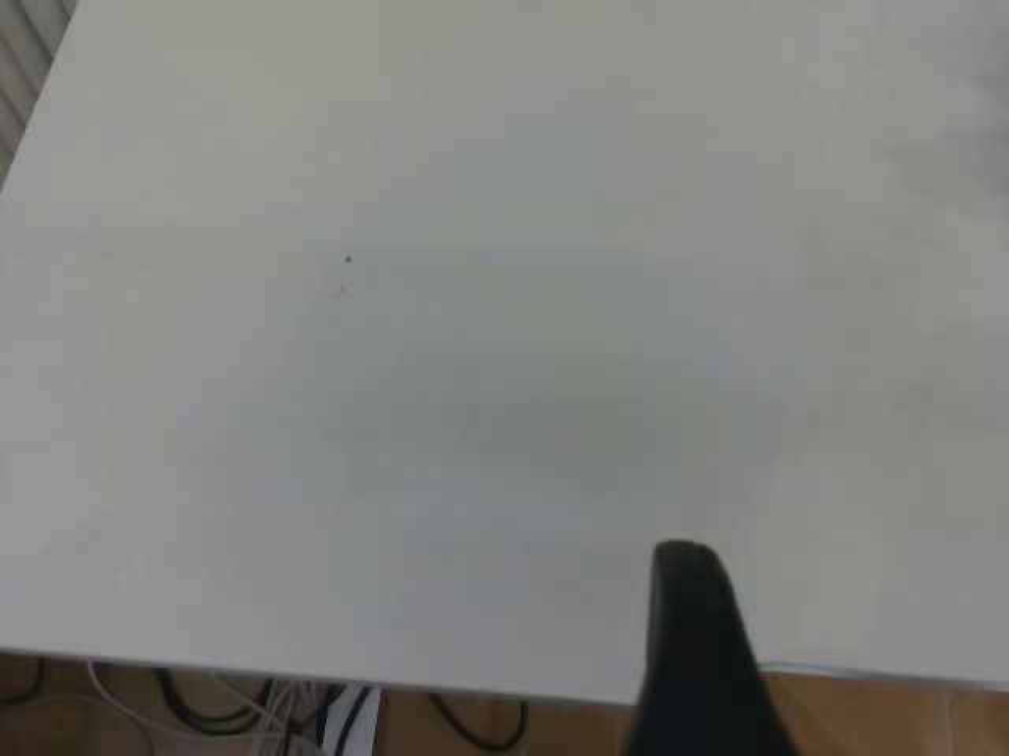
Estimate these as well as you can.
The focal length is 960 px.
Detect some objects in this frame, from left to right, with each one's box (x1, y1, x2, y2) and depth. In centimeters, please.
black cable: [155, 669, 274, 736], 148.6 cm
white cable: [260, 680, 296, 756], 149.0 cm

